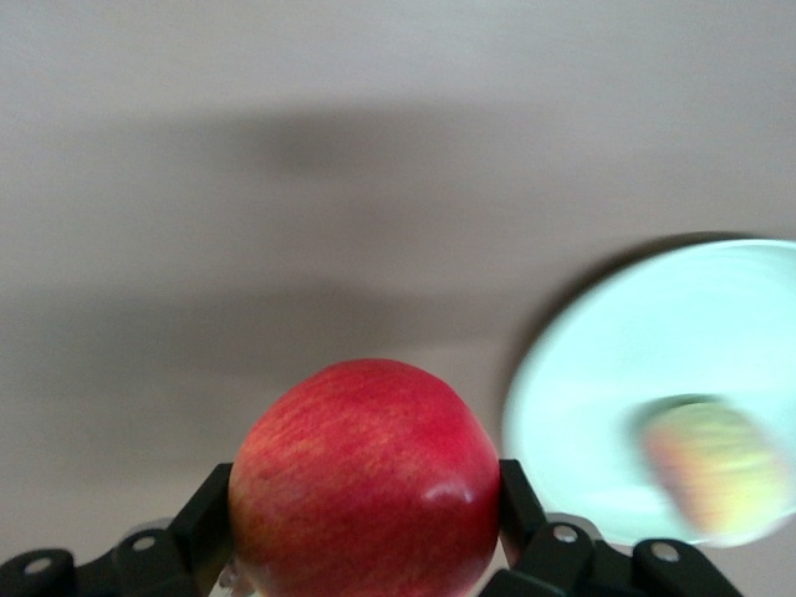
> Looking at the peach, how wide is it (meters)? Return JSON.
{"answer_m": 0.062}
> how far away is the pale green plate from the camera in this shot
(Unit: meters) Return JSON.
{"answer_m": 0.301}
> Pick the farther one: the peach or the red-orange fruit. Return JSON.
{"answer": "peach"}
